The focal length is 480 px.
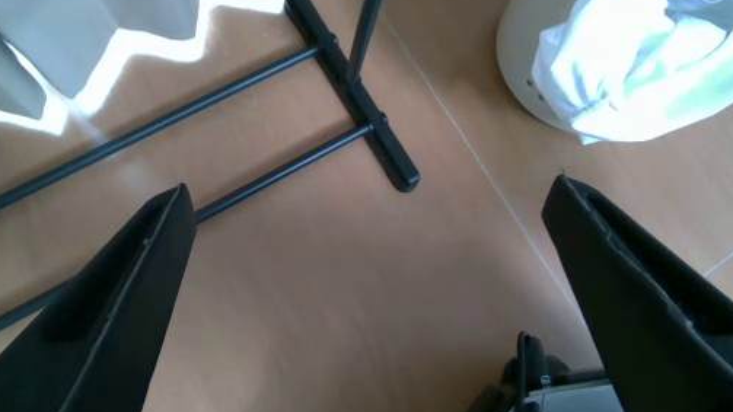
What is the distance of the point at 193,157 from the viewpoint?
0.752 m

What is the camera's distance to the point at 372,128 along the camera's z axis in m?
0.783

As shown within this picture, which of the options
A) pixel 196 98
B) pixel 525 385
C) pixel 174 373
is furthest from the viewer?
pixel 196 98

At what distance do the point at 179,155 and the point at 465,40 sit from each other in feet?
1.786

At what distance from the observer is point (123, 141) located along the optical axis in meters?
0.712

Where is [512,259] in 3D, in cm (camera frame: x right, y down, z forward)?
(23.9, 8.9, 80.1)

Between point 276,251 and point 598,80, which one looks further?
point 276,251

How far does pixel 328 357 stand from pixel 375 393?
0.089 meters

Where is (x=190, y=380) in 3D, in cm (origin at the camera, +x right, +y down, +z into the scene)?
(-25.8, 25.6, 67.5)

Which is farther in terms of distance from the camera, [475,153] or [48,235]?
[475,153]

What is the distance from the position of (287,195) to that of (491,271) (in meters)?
0.354

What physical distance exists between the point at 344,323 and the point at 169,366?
0.869ft

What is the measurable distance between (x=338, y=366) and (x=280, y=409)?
0.106 meters

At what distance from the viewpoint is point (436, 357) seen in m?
0.743

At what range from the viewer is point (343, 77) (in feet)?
2.610

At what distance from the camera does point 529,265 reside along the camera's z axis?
0.804 metres

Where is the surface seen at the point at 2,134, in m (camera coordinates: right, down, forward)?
(-0.569, -0.112, 0.709)

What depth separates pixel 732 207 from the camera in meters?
0.894

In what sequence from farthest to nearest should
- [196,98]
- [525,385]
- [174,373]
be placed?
[196,98]
[174,373]
[525,385]

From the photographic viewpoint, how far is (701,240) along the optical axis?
86.7 cm

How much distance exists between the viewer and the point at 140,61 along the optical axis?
0.776 meters

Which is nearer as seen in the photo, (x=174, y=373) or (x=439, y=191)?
(x=174, y=373)

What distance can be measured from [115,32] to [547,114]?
72.4cm
